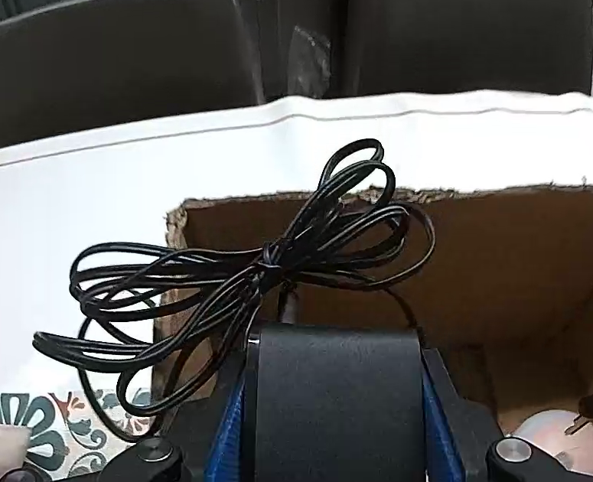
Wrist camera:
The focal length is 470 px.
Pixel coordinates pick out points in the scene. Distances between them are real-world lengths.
(1) How much distance lies between point (204,53) and point (5,1), point to point?
Solution: 43.9 inches
(2) Give me the depth of point (56,314).
Solution: 12.7 inches
(3) nearer the camera? point (204,53) or point (5,1)
Solution: point (204,53)
(4) Which is at a greater distance from the camera, point (259,180) or point (368,380)?
Solution: point (259,180)
(5) I need the actual distance from point (259,180) to point (368,380), not the on-screen one.
Solution: 12.6 inches
(6) the depth at point (346,394)?
Solution: 3.9 inches
(7) Camera distance of point (303,174)?
Solution: 16.1 inches
